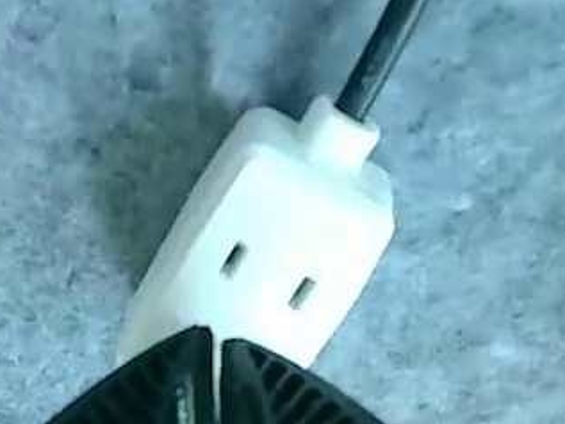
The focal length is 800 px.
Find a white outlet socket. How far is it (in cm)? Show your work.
Location: (262, 236)
Edges: (182, 206), (352, 304)
Apparent size = √((352 - 182)² + (304 - 206)²) = 196 px
Actual size ≈ 3.2 cm
Depth = focal length × actual size / apparent size = 800 × 3.2 / 196 = 13.1 cm
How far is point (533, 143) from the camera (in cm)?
13.6
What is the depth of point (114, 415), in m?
0.103
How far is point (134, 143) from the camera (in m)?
0.138
